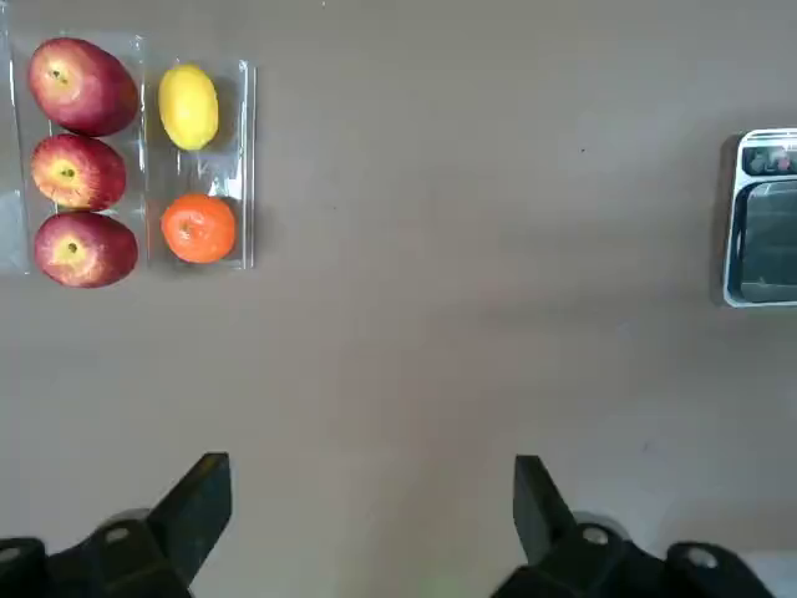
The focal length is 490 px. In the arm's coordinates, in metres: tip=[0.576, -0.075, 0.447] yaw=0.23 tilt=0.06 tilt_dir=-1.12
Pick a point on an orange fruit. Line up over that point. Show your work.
Orange fruit: pixel (197, 224)
Where the gripper would land: (395, 281)
Gap right in the picture ≈ -0.201 m
Gap up in the picture ≈ 0.071 m
Picture right, in the arm's axes = (cos(yaw), sin(yaw)) = (cos(0.23), sin(0.23)) = (0.974, 0.228)
Picture up, in the arm's axes = (-sin(yaw), cos(yaw)) = (-0.228, 0.974)
Move = gap right × picture right + gap up × picture up = -0.201 × (0.974, 0.228) + 0.071 × (-0.228, 0.974) = (-0.212, 0.023) m
Goal = tip + move = (0.576, -0.075) + (-0.212, 0.023) = (0.364, -0.052) m
Length of the move = √((-0.212)² + 0.023²) = 0.213 m
Lined up before the move (within 0.02 m)? 0.213 ≥ 0.02, so no
